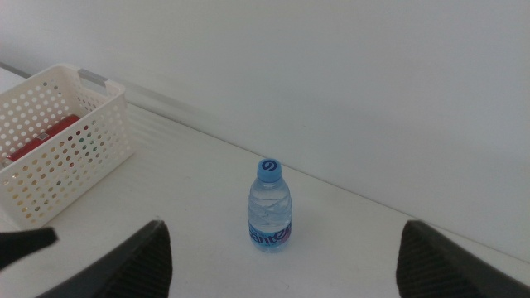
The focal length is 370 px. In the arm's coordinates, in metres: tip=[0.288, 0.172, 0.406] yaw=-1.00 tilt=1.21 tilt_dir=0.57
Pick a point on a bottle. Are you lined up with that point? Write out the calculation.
Bottle: pixel (271, 206)
Where the gripper would land if it went straight down: below the image
Offset right in the image ≈ -0.001 m
Offset up in the image ≈ 0.261 m
Image right, in the arm's axes = (cos(yaw), sin(yaw)) = (cos(-1.00), sin(-1.00)) = (0.540, -0.841)
Image up, in the arm's axes = (-sin(yaw), cos(yaw)) = (0.841, 0.540)
Move = offset right × image right + offset up × image up = -0.001 × (0.540, -0.841) + 0.261 × (0.841, 0.540) = (0.219, 0.142) m
New position = tip + move = (0.288, 0.172) + (0.219, 0.142) = (0.507, 0.314) m
Length of the move = √(0.219² + 0.142²) = 0.261 m
Lined up (within 0.02 m)? 0.261 ≥ 0.02, so no
